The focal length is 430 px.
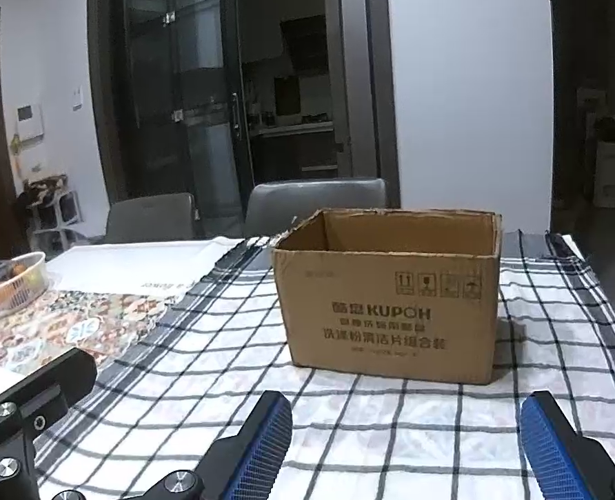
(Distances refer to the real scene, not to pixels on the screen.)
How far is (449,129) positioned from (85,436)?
1.472 meters

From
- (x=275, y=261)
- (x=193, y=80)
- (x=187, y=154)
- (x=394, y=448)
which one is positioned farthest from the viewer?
(x=187, y=154)

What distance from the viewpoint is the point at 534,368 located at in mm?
411

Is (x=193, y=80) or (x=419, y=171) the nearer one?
(x=419, y=171)

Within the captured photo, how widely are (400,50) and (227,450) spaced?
1.589 meters

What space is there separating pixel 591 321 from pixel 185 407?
1.737 ft

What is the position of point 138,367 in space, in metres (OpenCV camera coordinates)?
(-0.247, 0.158, 0.557)

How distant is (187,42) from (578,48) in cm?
318.1

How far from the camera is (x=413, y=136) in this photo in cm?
153.6

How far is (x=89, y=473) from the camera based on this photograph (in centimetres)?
37.3

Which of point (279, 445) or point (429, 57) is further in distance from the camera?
point (429, 57)

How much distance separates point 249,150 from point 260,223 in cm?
97.4

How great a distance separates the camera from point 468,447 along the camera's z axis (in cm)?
33.4

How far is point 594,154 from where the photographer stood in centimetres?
291.7

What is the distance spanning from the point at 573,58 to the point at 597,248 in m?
1.893

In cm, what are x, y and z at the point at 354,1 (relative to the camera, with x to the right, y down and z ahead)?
(13.7, -104.0, 155.7)

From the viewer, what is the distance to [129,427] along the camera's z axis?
17.37 inches

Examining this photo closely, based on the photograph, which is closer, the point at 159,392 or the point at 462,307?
the point at 462,307

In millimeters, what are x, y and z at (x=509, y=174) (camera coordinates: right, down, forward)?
(744, -296, 1454)

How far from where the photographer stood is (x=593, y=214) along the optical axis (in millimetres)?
2892

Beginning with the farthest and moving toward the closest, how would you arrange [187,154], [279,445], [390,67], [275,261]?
1. [187,154]
2. [390,67]
3. [275,261]
4. [279,445]

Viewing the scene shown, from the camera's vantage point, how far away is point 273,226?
103.9 cm

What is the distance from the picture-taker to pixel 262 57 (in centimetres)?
379.4
